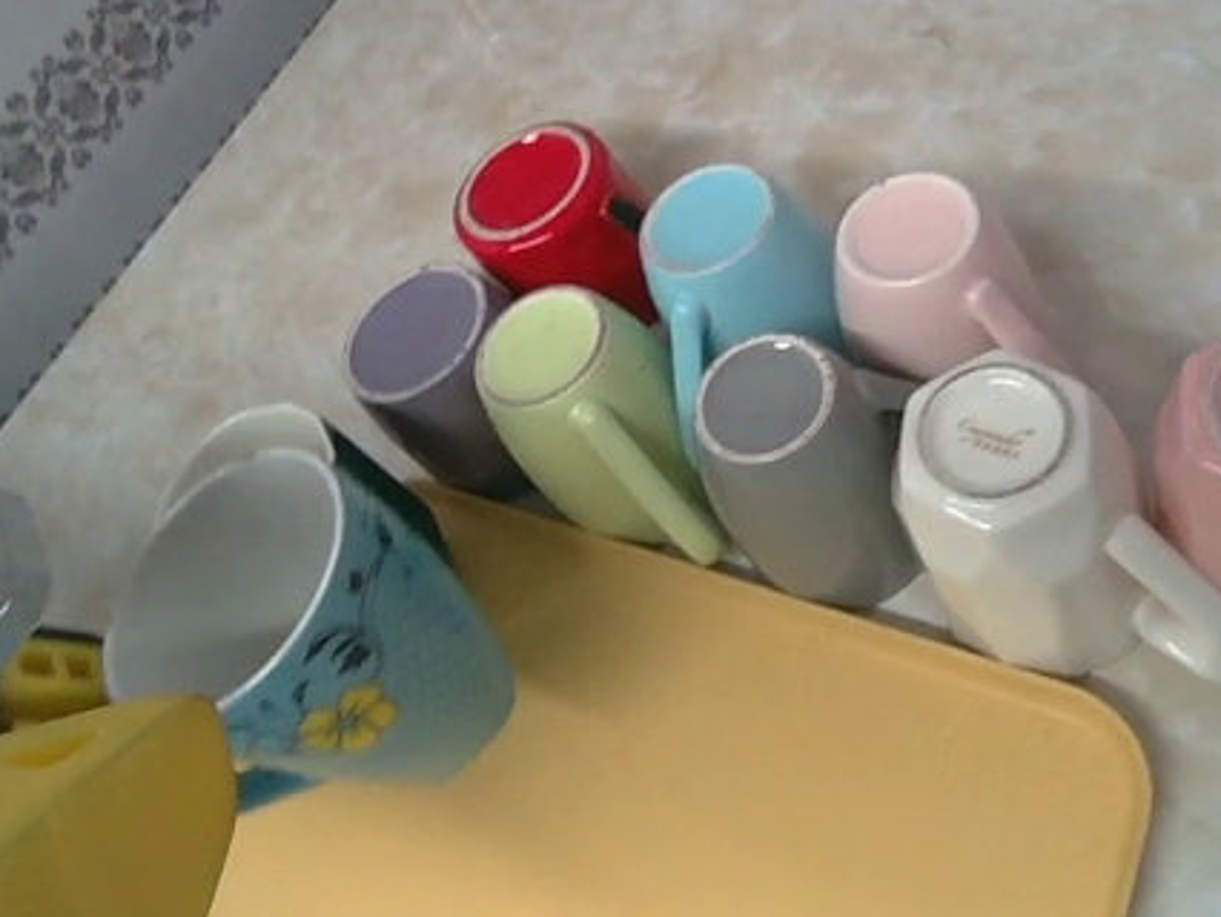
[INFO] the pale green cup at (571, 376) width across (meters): 0.065
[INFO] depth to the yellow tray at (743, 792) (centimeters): 41.2
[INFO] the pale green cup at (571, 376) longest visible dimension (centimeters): 11.0
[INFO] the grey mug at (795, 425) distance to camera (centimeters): 37.7
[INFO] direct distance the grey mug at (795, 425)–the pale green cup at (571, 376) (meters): 0.095
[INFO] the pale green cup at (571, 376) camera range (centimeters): 42.5
